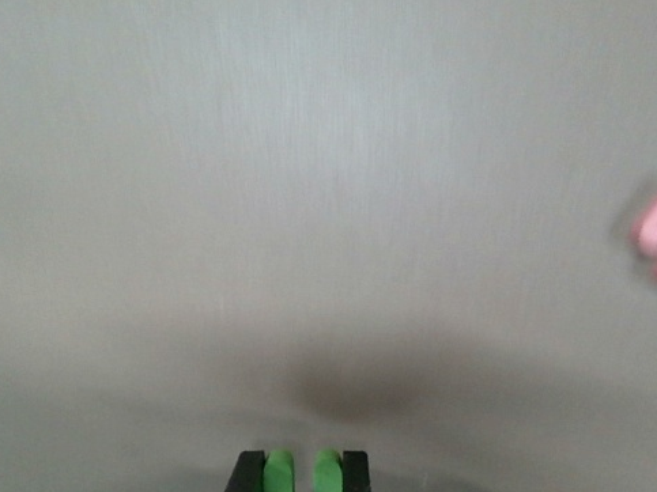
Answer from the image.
So how far away from us is point x=422, y=116 in this picture?
=> Point x=422, y=116 sits about 0.172 meters away.
What's the z-distance of point x=552, y=298 from the camera?
=> 0.171 meters or so.
How far from the camera would you say point x=105, y=454 is?
=> The depth is 0.180 meters.
Distance of point x=608, y=248 from the lens?
=> Close to 0.170 meters.
Work out how far point x=63, y=282 is from point x=422, y=116.
=> Roughly 0.132 meters.
Tell me the distance from the viewpoint to point x=63, y=282.
=> 0.179 meters or so.
